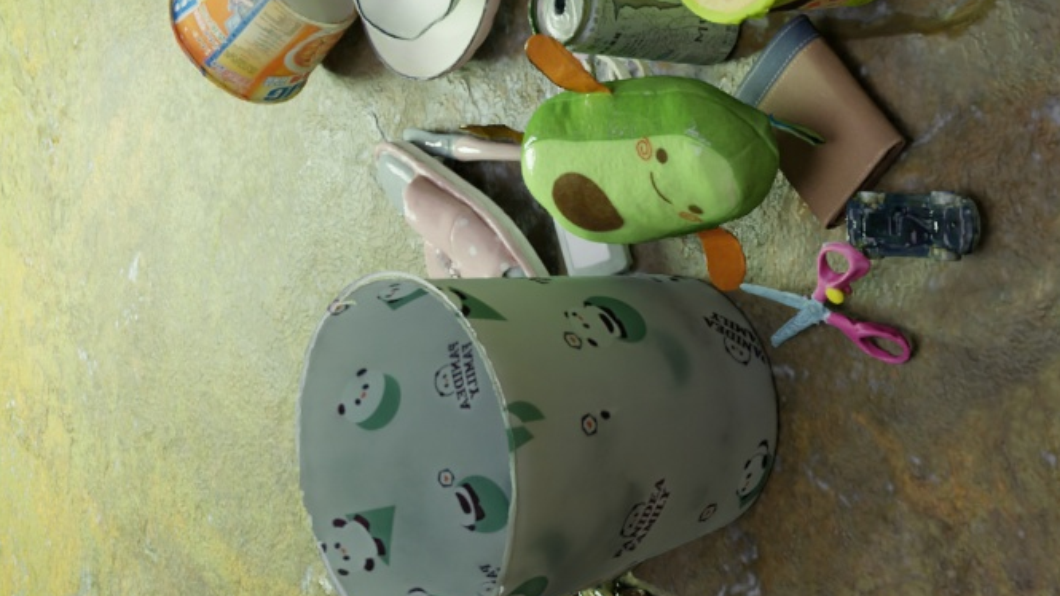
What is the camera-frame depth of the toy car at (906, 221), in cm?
88.8
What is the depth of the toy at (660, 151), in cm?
95.5
